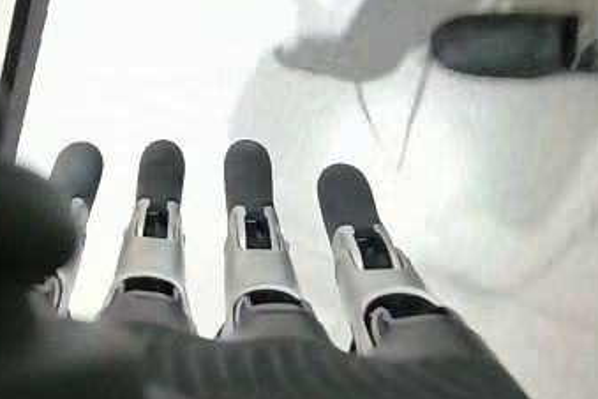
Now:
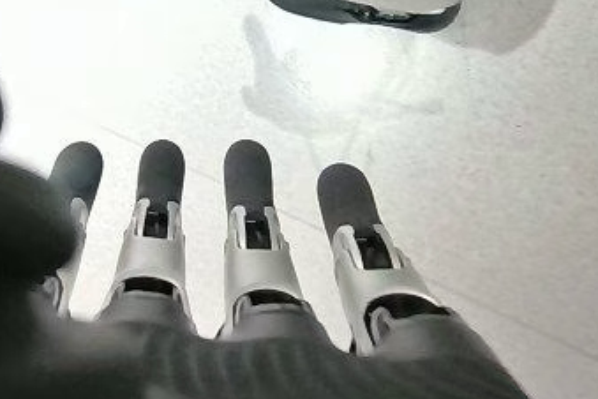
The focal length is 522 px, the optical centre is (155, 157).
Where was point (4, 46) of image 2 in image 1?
[137, 120]
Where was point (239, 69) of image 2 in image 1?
[427, 122]
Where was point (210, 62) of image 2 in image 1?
[390, 117]
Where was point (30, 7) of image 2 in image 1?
[170, 76]
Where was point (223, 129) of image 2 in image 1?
[410, 194]
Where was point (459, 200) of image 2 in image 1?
out of view
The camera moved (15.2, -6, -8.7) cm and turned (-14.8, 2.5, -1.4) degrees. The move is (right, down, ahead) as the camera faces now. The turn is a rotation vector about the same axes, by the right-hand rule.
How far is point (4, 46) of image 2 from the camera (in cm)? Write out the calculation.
In image 1: (137, 120)
Lens distortion: small
Corrected for the turn = (137, 120) rotated by (14.8, -2.5, 1.4) degrees = (115, -22)
Parallax in x = 115 - 4 = 111 px
Pixels from centre = 115 - 155 = -40 px
Depth = (focal length × move right - pixels from centre × move ahead) / parallax = (522 × 15.2 - (-40) × (-8.7)) / 111 = (7934.4 - 348) / 111 = 7586.4 / 111 = 68.3 cm
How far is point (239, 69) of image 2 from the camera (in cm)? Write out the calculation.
In image 1: (427, 122)
Lens distortion: small
Corrected for the turn = (427, 122) rotated by (14.8, -2.5, 1.4) degrees = (414, -10)
Parallax in x = 414 - 239 = 175 px
Pixels from centre = 414 - 155 = 259 px
Depth = (focal length × move right - pixels from centre × move ahead) / parallax = (522 × 15.2 - 259 × (-8.7)) / 175 = (7934.4 - (-2253.3)) / 175 = 10187.7 / 175 = 58.2 cm
